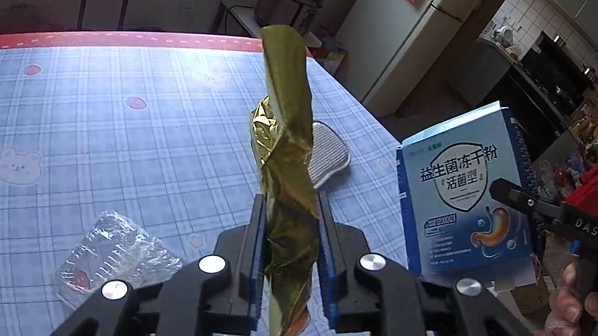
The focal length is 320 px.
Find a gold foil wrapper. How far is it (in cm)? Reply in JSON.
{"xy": [284, 120], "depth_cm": 10.6}
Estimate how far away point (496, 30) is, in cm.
298.4
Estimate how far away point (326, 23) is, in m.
2.025
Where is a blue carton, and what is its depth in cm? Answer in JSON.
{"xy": [458, 232], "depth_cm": 25.2}
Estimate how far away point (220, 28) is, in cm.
154.7
